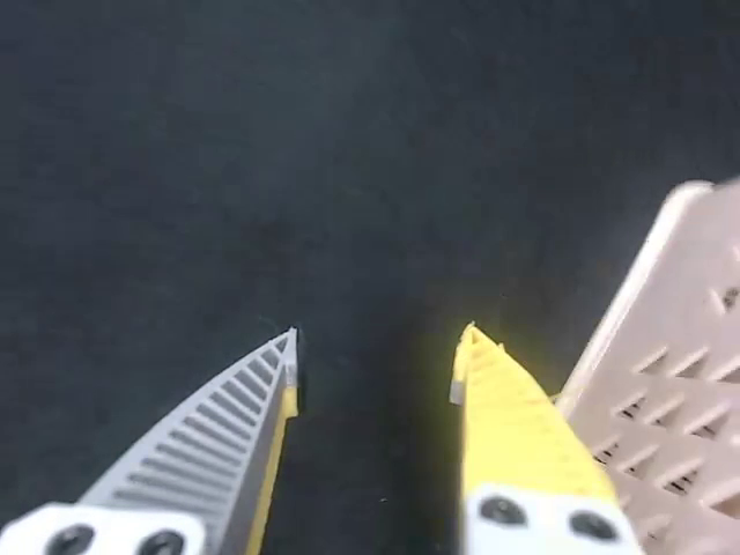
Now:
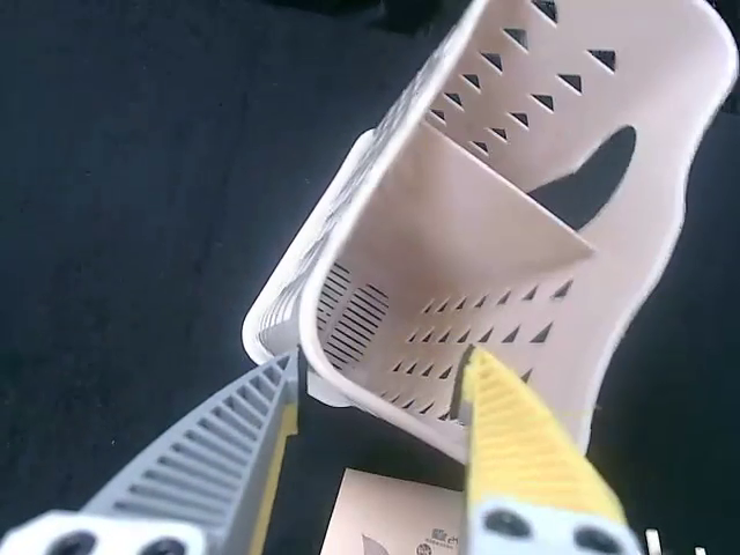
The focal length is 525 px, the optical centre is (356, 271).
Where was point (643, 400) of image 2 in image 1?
out of view
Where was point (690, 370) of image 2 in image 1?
out of view
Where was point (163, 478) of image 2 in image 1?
on the gripper
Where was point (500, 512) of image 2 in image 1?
on the gripper
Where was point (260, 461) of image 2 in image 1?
on the gripper
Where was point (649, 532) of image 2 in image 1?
out of view
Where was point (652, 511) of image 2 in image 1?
out of view
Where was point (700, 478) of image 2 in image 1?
out of view
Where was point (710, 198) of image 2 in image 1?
out of view
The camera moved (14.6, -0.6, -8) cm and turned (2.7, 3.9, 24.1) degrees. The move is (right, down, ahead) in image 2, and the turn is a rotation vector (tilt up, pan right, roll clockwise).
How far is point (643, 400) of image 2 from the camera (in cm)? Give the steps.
In image 1: out of view, so can't triangulate
Estimated depth ≈ 27.8 cm
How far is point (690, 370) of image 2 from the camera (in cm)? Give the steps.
In image 1: out of view, so can't triangulate
Estimated depth ≈ 28.3 cm
